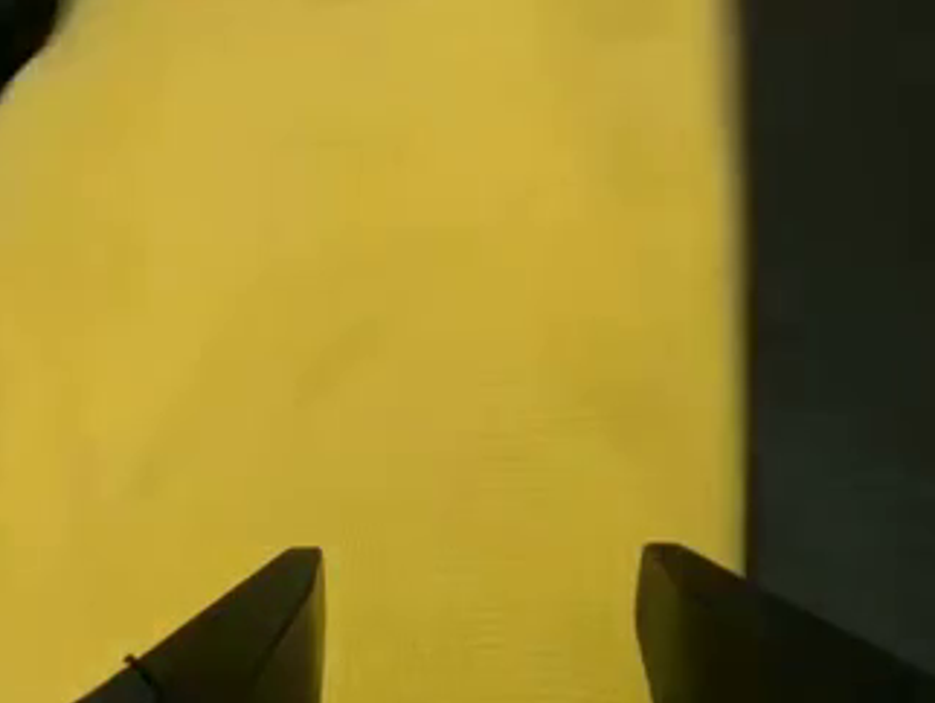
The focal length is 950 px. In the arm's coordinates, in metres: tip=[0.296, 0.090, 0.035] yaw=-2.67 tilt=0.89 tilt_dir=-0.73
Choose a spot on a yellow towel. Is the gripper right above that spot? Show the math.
Yellow towel: at (312, 291)
Where the gripper would land: (579, 661)
Error right in the picture ≈ -0.049 m
Error up in the picture ≈ 0.079 m
Picture right, in the arm's axes = (cos(yaw), sin(yaw)) = (cos(-2.67), sin(-2.67)) = (-0.891, -0.454)
Picture up, in the arm's axes = (-sin(yaw), cos(yaw)) = (0.454, -0.891)
Move = error right × picture right + error up × picture up = -0.049 × (-0.891, -0.454) + 0.079 × (0.454, -0.891) = (0.080, -0.048) m
New position = tip + move = (0.296, 0.090) + (0.080, -0.048) = (0.376, 0.042) m
Distance to move = √(0.080² + (-0.048)²) = 0.093 m
Lined up (within 0.02 m)? 0.093 ≥ 0.02, so no
